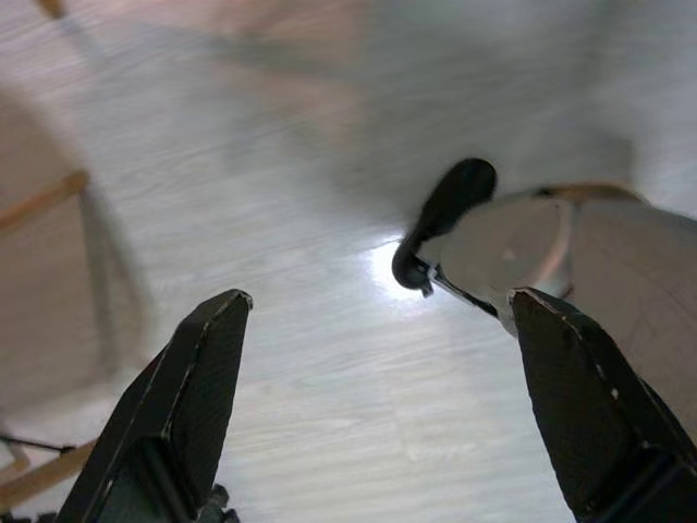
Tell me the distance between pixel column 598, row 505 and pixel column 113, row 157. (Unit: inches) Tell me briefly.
26.8 in or so.
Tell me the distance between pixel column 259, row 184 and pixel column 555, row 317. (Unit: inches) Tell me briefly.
21.4 in or so.
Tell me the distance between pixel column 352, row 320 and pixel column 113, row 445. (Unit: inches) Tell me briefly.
23.2 in or so.
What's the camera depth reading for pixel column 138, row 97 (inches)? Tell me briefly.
Depth: 23.2 in.
